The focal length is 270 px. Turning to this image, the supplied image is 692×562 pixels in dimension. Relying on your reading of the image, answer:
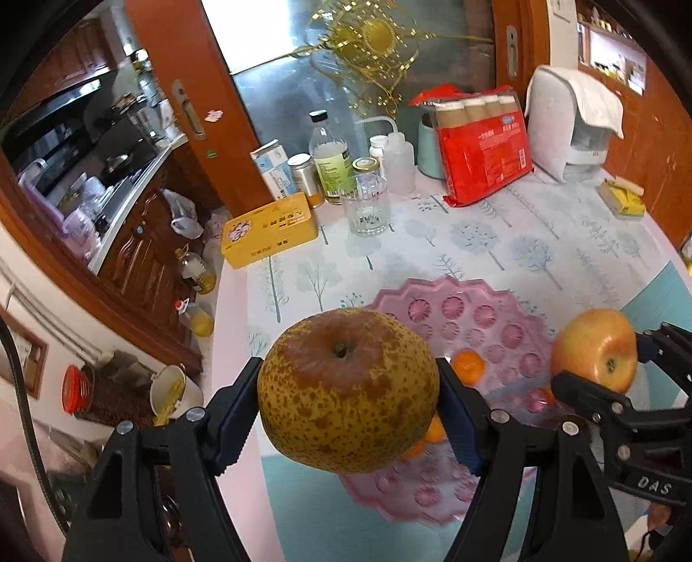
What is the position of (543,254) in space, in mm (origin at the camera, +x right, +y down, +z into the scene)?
(350, -69, 372)

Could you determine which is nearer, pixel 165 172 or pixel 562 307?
pixel 562 307

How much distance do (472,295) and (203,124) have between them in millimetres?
574

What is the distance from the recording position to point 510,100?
1.243ft

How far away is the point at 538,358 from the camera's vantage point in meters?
0.240

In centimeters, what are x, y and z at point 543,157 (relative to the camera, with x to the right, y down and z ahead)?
(50.2, -34.4, 46.6)

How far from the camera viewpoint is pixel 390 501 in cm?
19.3

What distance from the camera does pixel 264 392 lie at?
3.31 inches

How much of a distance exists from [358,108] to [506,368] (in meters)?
0.577

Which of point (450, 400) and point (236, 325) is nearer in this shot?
point (450, 400)

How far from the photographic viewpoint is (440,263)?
15.98 inches

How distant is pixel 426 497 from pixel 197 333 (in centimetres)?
138.6

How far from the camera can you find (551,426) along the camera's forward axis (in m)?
0.186

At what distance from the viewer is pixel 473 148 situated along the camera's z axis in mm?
387

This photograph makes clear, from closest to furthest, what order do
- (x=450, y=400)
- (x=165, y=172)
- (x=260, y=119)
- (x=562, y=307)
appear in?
(x=450, y=400), (x=562, y=307), (x=260, y=119), (x=165, y=172)

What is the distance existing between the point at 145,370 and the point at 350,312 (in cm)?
142.4

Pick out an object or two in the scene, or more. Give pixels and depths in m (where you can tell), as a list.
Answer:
- pink glass plate [475, 320]
- brown speckled pear [348, 391]: 0.074 m
- apple [594, 348]

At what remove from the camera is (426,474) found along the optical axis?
0.743ft
